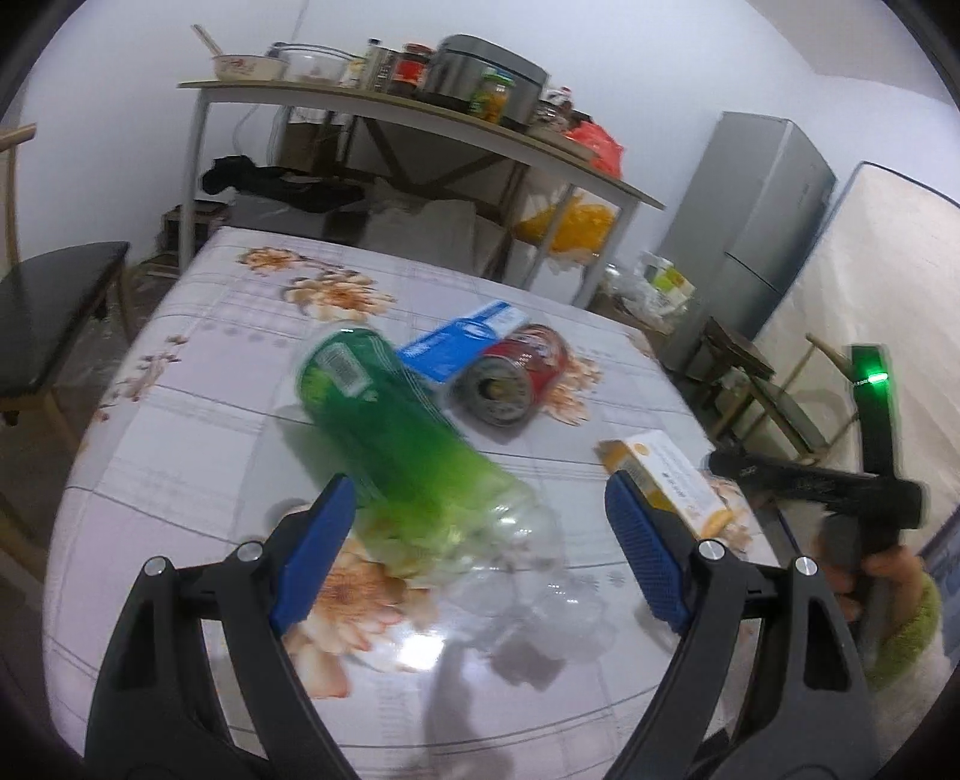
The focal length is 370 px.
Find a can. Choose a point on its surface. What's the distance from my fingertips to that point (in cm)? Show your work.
Where the fingertips would meet: at (480, 478), depth ≈ 13.1 cm
Can: at (511, 377), depth ≈ 27.0 cm
Forward = object depth - fingertip depth = 27.0 - 13.1 = 13.9 cm
Right of the fingertips ≈ 2.3 cm
Down from the fingertips ≈ -3.9 cm
Total distance = sqrt(forward^2 + right^2 + down^2) = sqrt(13.9^2 + 2.3^2 + (-3.9)^2) = 14.6 cm
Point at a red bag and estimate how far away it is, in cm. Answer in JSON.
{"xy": [608, 158], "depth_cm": 83.1}
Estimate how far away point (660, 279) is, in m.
1.813
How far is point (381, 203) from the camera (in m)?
1.091
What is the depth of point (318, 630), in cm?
13.1
